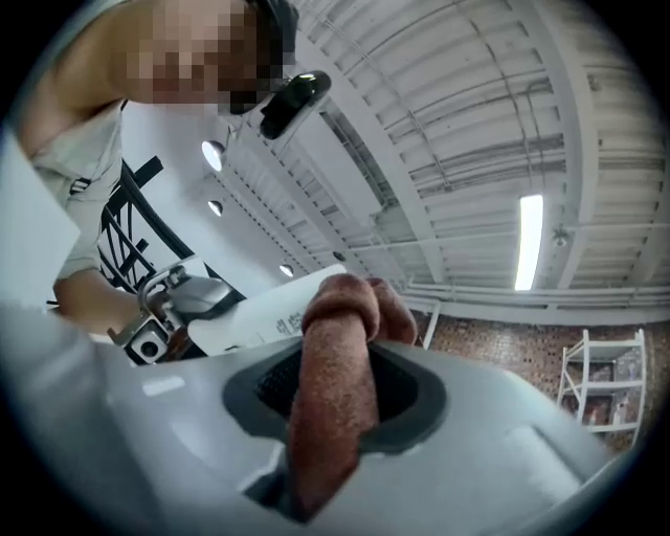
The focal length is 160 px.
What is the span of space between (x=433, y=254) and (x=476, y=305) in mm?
1223

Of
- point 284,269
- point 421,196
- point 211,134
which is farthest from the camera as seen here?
point 284,269

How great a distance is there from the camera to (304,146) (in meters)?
1.848

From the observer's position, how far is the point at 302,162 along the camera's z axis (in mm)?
2420

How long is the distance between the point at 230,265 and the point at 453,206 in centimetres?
646.2

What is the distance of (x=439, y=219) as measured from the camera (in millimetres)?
1882

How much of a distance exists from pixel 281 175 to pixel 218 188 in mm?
4129

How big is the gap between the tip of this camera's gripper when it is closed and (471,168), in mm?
2069

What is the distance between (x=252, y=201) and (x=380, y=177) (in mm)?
3827

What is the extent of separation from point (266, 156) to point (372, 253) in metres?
2.866

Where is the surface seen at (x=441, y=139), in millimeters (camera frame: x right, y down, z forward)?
(1075, -1243, 1186)

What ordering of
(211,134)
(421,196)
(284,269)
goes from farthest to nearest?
(284,269)
(211,134)
(421,196)

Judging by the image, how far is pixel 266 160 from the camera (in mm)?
2524

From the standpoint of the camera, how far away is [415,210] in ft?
5.928

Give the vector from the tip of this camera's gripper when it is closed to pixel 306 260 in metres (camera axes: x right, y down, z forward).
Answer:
(-0.986, -0.111, 5.163)

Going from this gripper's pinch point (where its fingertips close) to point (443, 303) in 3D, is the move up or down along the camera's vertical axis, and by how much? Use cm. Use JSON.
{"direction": "down", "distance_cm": 69.8}

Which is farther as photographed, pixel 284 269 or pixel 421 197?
pixel 284 269

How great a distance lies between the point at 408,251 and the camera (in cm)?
263.2

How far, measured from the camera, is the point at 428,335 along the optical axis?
2194mm

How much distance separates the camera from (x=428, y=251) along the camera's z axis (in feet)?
6.742

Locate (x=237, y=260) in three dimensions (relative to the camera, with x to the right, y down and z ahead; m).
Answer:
(-3.677, -0.062, 5.344)

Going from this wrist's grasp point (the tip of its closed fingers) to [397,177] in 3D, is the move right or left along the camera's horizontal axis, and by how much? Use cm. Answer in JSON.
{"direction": "right", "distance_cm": 71.4}

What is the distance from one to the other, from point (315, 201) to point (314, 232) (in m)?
1.133

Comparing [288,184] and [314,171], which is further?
[288,184]

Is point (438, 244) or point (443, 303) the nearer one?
point (438, 244)

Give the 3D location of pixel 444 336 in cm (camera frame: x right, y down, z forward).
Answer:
(175.6, 120.9, 211.5)

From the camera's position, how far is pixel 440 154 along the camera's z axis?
1304 mm
